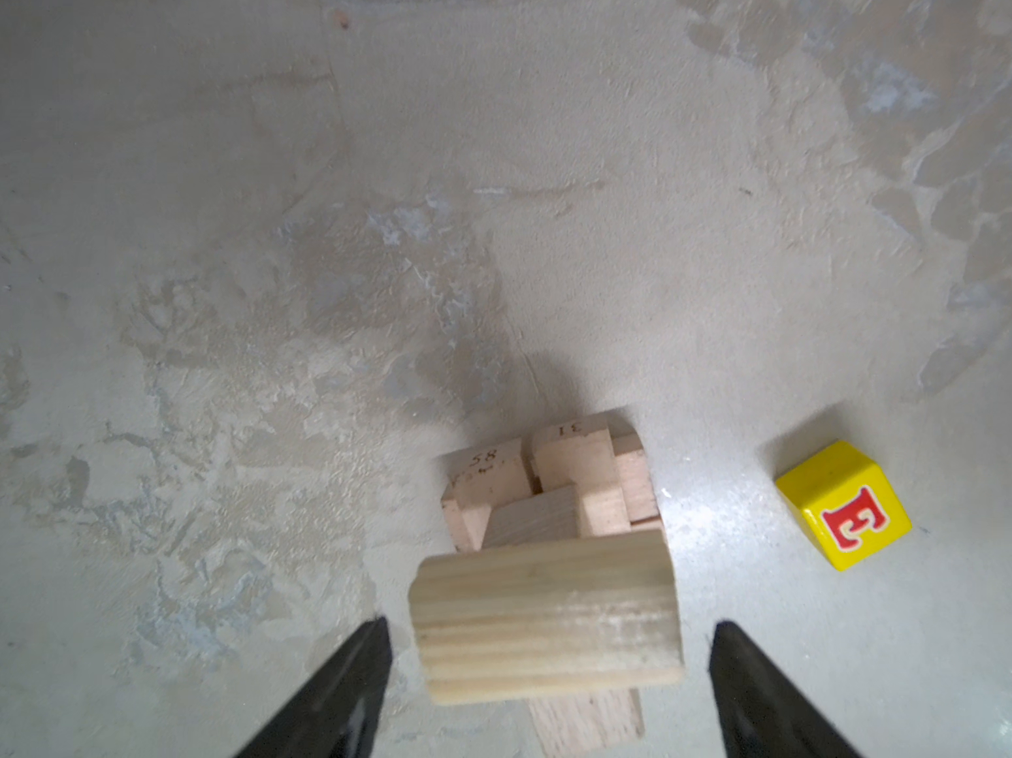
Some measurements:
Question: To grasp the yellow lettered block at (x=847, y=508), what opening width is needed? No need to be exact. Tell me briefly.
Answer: The real width of the yellow lettered block at (x=847, y=508) is roughly 0.03 m.

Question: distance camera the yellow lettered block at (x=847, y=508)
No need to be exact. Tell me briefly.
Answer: The yellow lettered block at (x=847, y=508) sits 0.15 m from the camera.

